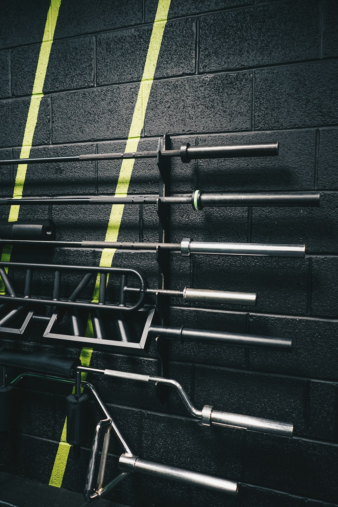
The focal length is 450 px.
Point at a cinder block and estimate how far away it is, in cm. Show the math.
Location: (260, 168)
Edges: (198, 171), (314, 158)
Size in the image = sqrt((314 - 198)**2 + (171 - 158)**2) = 117 px
Physical size ~ 39.0 cm
Distance from the camera = focal length * physical size / size in the image = 450 * 39.0 / 117 = 150.0 cm
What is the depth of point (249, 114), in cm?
153.4
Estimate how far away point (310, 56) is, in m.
1.464
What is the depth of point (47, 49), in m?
1.778
